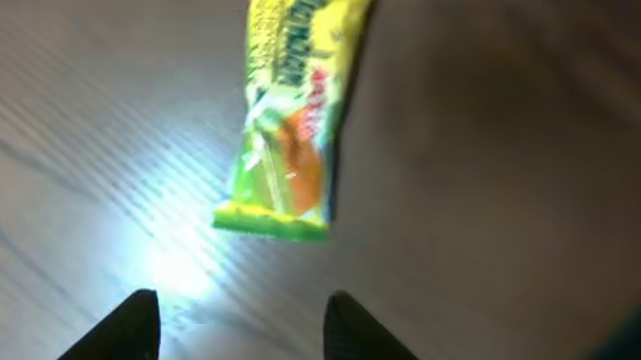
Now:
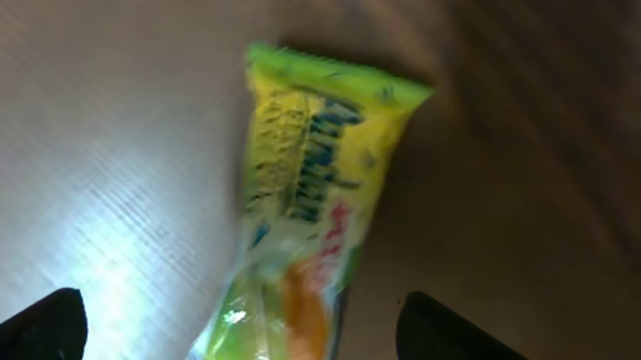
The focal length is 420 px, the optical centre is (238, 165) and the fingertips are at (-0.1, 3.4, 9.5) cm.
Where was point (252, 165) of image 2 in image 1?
[250, 47]
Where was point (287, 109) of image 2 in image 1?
[270, 4]
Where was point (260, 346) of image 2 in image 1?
[270, 182]
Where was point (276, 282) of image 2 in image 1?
[274, 131]
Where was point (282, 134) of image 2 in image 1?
[269, 22]
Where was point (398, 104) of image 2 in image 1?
out of view
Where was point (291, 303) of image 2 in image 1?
[289, 148]
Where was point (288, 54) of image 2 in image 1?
out of view
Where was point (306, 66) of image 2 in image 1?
out of view
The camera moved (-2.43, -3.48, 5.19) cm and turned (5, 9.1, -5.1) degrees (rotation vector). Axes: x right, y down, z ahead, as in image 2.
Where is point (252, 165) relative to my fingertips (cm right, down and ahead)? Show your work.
Match in image 1: (250, 47)
Lens distortion: small
Without the rotation = (250, 47) rotated by (-5, -9.1, 5.1) degrees = (192, 84)
Shift in y = 84 − 165 = -81 px
Pixels from centre = 84 − 165 = -81 px
Depth = (focal length × move down − pixels from centre × move ahead) ÷ shift = (420 × (-3.48) − (-81) × 5.19) ÷ (-81) = (-1461.6 − (-420.39)) ÷ (-81) = -1041.21 ÷ (-81) = 12.9 cm
Right of the camera = (x − centre x) × depth ÷ focal length = (252 − 238) × 12.9 ÷ 420 = 0.4 cm
Down from the camera = (y − centre y) × depth ÷ focal length = (165 − 165) × 12.9 ÷ 420 = 0.0 cm
Offset = (right, down, depth) − fingertips = (0.4, 0.0, 12.9) − (-0.1, 3.4, 9.5) = (0.5, -3.4, 3.4) cm
Is that point where the fingertips would close? no
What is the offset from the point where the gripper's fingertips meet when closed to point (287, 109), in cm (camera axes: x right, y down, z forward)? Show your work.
Match in image 1: (270, 4)
Lens distortion: small
Without the rotation = (270, 4) rotated by (-5, -9.1, 5.1) degrees = (215, 45)
Shift in x = 215 − 287 = -72 px
Pixels from centre = 215 − 238 = -23 px
Depth = (focal length × move right − pixels from centre × move ahead) ÷ shift = (420 × (-2.43) − (-23) × 5.19) ÷ (-72) = (-1020.6 − (-119.37)) ÷ (-72) = -901.23 ÷ (-72) = 12.5 cm
Right of the camera = (x − centre x) × depth ÷ focal length = (287 − 238) × 12.5 ÷ 420 = 1.5 cm
Down from the camera = (y − centre y) × depth ÷ focal length = (109 − 165) × 12.5 ÷ 420 = -1.7 cm
Offset = (right, down, depth) − fingertips = (1.5, -1.7, 12.5) − (-0.1, 3.4, 9.5) = (1.6, -5.1, 3.0) cm
Is that point where the fingertips would close? no
